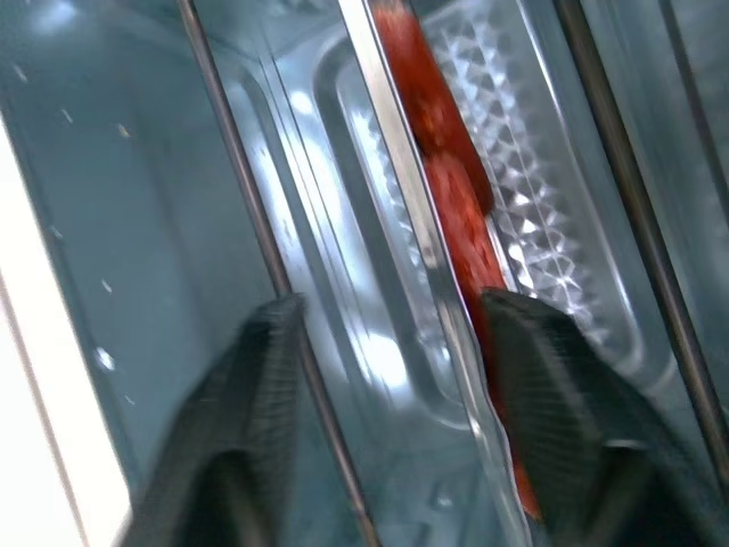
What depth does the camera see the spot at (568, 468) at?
The depth is 0.065 meters.
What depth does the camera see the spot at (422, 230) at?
The depth is 0.102 meters.
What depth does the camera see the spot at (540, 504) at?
The depth is 0.074 meters.
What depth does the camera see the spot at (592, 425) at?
The depth is 0.060 meters.
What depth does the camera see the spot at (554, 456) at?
The depth is 0.068 meters.
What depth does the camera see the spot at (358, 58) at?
The depth is 0.103 meters.
